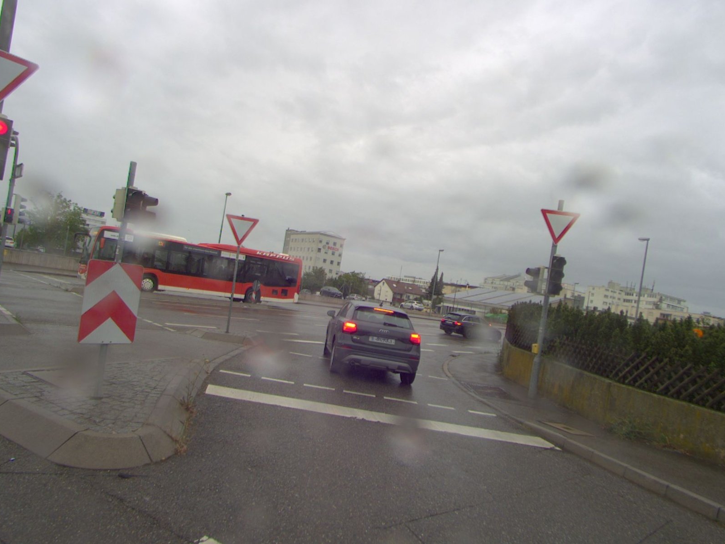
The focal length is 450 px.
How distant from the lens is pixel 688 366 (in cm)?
699

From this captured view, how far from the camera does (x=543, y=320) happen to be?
455 inches

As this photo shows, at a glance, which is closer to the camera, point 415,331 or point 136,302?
point 136,302

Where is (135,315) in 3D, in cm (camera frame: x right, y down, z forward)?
(-220, 41, 427)

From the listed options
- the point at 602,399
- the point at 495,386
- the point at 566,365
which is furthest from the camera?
the point at 495,386

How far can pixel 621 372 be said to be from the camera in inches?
311

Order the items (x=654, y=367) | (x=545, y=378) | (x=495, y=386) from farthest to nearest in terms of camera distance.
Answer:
(x=495, y=386)
(x=545, y=378)
(x=654, y=367)

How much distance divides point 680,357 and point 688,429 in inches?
42.0

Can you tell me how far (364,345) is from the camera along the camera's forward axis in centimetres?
861

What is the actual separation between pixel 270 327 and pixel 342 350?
8155 mm

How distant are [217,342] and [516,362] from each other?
25.9ft

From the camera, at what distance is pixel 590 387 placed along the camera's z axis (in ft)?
28.1

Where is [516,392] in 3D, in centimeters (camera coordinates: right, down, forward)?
(358, 270, 1041)

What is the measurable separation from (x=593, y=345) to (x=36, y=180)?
10.2 meters

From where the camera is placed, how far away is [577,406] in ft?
29.0

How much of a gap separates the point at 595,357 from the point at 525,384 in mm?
2709

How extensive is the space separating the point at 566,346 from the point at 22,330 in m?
10.7

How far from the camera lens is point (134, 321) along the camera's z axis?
425 centimetres

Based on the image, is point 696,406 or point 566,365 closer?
point 696,406

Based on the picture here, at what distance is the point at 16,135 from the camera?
6.27m

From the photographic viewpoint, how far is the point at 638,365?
301 inches

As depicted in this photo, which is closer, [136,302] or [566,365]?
[136,302]

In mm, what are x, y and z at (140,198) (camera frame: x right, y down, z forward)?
(-4083, -1293, 8159)
